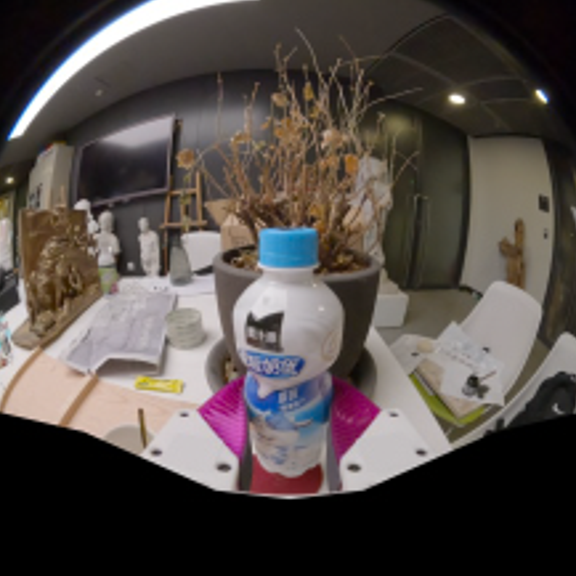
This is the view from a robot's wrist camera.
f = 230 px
> Camera-to-surface at <364, 266> range? Reply in plain English.
From the lens, the surface at <364, 266> is about 30.7 cm away.
> Where along the depth axis is the dark round pot seen at <351, 280>, counting from the camera? Reply in plain English.
Along the camera's viewing axis, the dark round pot seen at <351, 280> is 22.7 cm out.
> Which of the two, the plastic bottle seen at <288, 351> or the yellow pencil-like stick seen at <157, 388>, is further from the camera? Reply in plain English.
As for the plastic bottle seen at <288, 351> and the yellow pencil-like stick seen at <157, 388>, the farther away is the yellow pencil-like stick.
> Tell me how far into the scene the light blue cap seen at <288, 248> sits, measured from the camera. Reply in plain English.
The light blue cap seen at <288, 248> lies at roughly 9.0 cm from the camera.
> Which is further into the scene, the surface at <94, 309> or the surface at <351, 269>? Reply in plain English.
Comparing the surface at <351, 269> and the surface at <94, 309>, the more distant object is the surface at <94, 309>.
> If you measured from the camera, would the surface at <110, 282> or the surface at <290, 423> be closer? Reply in plain English.
Between the surface at <290, 423> and the surface at <110, 282>, the nearer to the camera turns out to be the surface at <290, 423>.
> Camera-to-surface at <420, 423> range? Reply in plain English.
The distance between the lens and the surface at <420, 423> is 25.2 cm.
